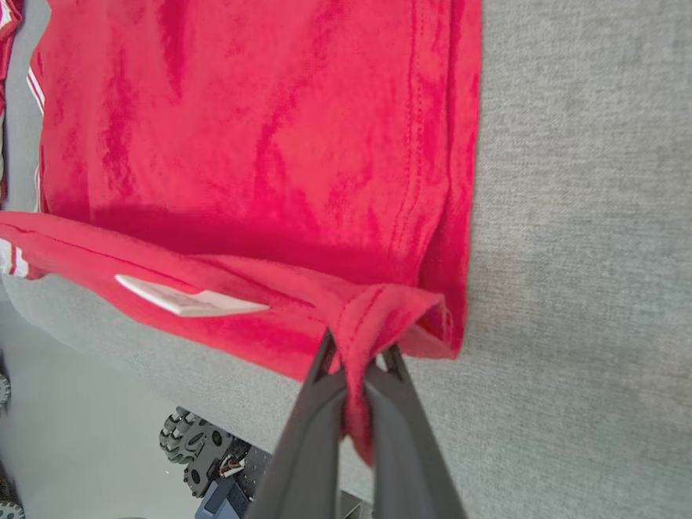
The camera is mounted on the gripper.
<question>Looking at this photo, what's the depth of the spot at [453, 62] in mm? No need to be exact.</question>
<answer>134 millimetres from the camera.</answer>
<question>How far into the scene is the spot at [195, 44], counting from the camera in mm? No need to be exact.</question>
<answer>Maybe 205 millimetres.</answer>
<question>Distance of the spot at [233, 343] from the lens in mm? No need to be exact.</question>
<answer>About 179 millimetres from the camera.</answer>
